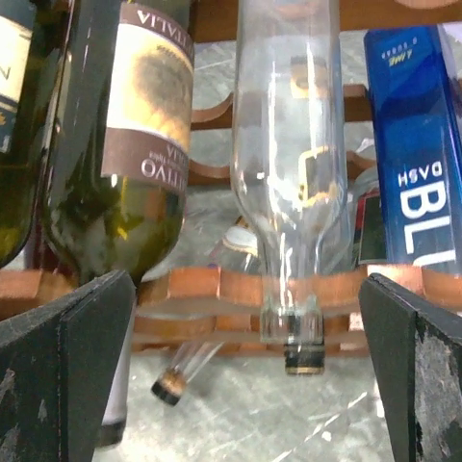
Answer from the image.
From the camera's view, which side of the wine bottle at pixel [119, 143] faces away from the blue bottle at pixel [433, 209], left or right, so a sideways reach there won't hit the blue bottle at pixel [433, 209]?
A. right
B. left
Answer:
B. left
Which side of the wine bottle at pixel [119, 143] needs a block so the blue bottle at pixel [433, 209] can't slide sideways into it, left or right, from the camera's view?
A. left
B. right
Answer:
B. right
